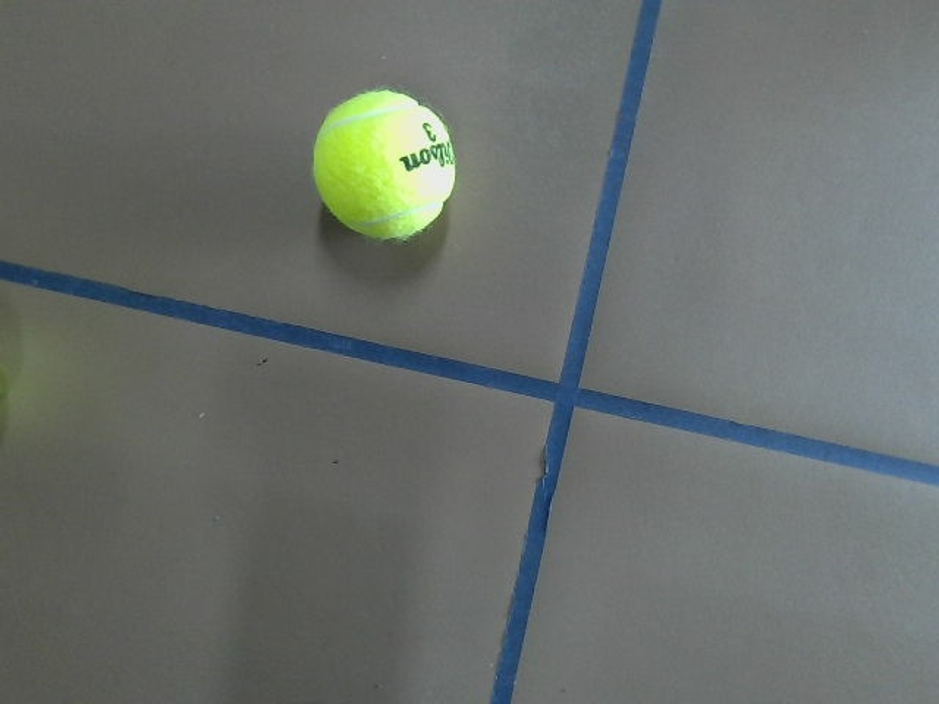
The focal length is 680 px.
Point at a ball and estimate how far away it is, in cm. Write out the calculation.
Pixel: (383, 150)
Opposite edges: (383, 90), (383, 238)
Size in pixels = 238 − 90 = 148 px
Actual size ≈ 6.7 cm
Distance = focal length × actual size / size in pixels = 680 × 6.7 / 148 = 30.8 cm
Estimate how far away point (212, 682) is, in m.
0.348
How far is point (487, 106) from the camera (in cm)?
36.5
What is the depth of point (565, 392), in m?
0.355
